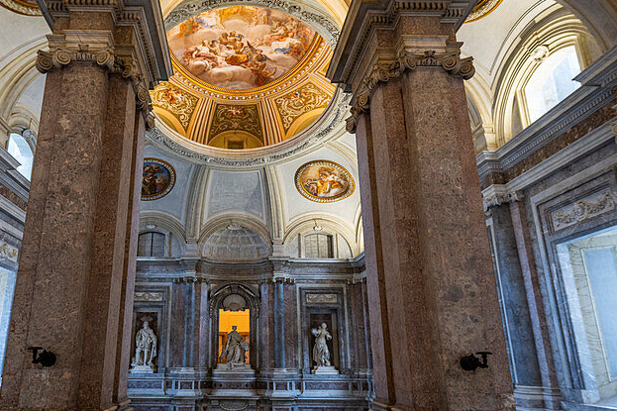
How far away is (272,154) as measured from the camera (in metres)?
16.8

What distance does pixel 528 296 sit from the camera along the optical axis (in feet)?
35.1

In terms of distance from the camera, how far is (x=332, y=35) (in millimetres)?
12334

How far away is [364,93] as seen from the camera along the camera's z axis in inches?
252

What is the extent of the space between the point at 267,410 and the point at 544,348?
9.97m

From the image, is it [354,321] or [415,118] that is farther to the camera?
[354,321]

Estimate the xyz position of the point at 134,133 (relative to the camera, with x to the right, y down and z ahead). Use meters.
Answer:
(-2.41, -0.99, 5.86)

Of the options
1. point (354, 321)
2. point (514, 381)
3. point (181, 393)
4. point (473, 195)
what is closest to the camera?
point (473, 195)

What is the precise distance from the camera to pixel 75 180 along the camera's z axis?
4503mm

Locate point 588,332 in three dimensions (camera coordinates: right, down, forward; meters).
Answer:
(5.54, 2.60, 9.97)

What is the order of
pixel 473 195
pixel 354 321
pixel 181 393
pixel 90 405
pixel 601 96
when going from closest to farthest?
pixel 90 405, pixel 473 195, pixel 601 96, pixel 181 393, pixel 354 321

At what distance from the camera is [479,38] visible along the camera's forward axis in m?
12.0

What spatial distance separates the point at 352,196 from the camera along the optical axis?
62.4ft

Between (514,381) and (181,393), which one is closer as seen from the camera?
(514,381)

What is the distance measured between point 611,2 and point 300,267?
1266 cm

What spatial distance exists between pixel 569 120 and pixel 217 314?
1326cm

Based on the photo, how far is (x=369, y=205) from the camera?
6322mm

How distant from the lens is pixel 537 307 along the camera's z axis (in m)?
10.5

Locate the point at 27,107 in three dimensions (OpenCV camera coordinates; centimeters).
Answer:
(-824, -288, 1203)

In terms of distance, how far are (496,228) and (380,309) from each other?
6863 mm

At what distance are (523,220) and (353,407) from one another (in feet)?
32.3

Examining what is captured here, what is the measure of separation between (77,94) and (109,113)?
47 centimetres

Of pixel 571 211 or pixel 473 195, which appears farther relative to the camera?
pixel 571 211
